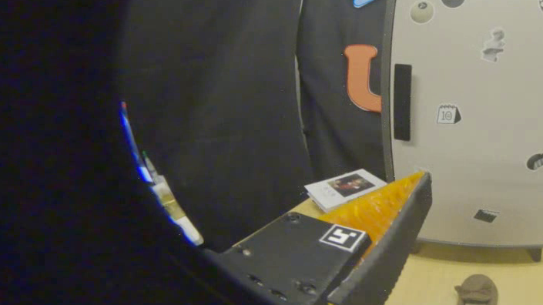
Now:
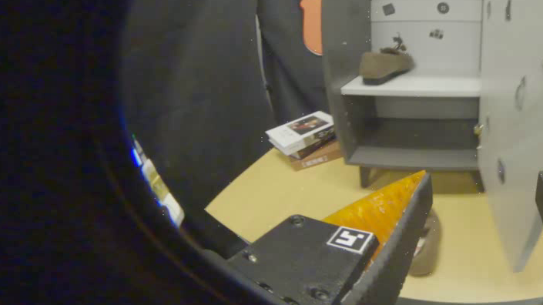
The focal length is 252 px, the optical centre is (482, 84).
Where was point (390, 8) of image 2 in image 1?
hidden
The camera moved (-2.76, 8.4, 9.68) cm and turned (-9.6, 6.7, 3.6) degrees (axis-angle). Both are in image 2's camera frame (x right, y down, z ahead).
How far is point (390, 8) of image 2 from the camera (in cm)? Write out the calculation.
Match in image 1: hidden, so can't triangulate
Depth by eye ≈ 74.4 cm
